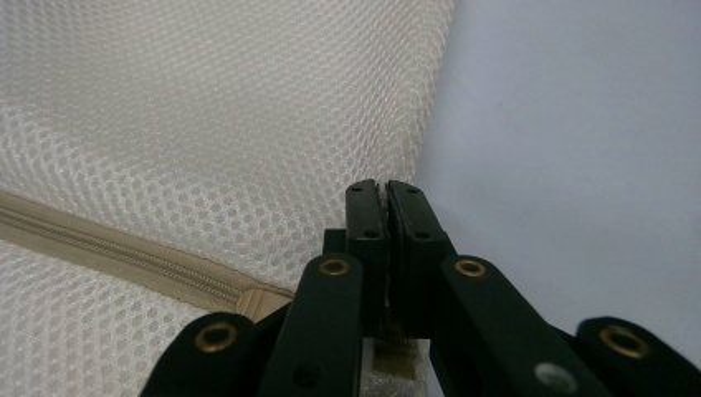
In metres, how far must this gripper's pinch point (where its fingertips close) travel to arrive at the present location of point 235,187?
0.05

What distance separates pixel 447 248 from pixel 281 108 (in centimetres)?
9.3

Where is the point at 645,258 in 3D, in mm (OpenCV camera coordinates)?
(106, 22, 127)

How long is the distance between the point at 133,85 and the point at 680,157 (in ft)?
0.72

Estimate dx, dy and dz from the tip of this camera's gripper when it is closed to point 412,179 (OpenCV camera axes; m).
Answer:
(0.013, -0.013, 0.014)

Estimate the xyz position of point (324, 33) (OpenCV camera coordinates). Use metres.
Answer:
(-0.011, -0.074, 0.162)

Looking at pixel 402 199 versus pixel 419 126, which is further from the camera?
pixel 419 126

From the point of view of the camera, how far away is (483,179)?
0.14m

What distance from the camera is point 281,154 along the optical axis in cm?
13.1

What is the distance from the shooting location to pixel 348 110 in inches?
5.80

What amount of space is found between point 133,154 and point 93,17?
0.09 metres

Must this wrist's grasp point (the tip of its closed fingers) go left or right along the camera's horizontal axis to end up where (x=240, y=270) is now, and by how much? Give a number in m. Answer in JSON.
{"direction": "left", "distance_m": 0.039}

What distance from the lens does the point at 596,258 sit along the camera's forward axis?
0.13 meters

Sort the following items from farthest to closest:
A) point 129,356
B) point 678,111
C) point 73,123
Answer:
1. point 678,111
2. point 73,123
3. point 129,356

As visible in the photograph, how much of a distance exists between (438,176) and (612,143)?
2.97 inches

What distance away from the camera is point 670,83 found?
158 millimetres

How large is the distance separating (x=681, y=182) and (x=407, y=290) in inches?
5.29

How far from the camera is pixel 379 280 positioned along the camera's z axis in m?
0.08

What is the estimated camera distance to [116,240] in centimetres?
10.2

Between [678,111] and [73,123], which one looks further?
[678,111]

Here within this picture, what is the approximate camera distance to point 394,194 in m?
0.10

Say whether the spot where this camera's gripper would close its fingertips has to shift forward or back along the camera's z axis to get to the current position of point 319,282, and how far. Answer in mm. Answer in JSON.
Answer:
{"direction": "back", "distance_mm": 45}

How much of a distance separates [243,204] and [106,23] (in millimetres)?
115

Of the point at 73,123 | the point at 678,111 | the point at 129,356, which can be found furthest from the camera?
the point at 678,111

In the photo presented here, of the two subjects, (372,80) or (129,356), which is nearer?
(129,356)

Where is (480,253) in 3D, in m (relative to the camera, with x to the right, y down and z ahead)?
(0.045, 0.019, 0.125)

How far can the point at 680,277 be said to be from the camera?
12.5cm
